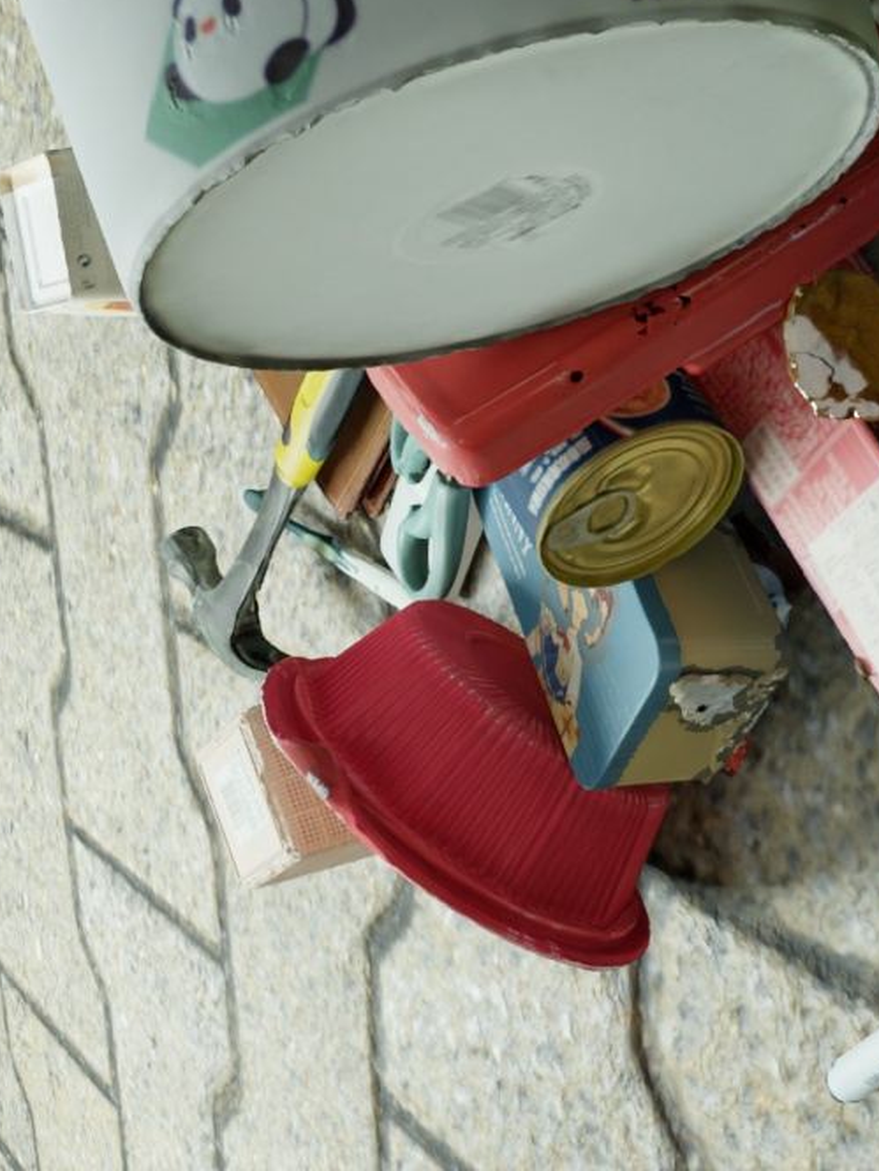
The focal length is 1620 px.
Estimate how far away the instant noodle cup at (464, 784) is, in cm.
66.4
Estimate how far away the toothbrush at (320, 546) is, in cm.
87.6
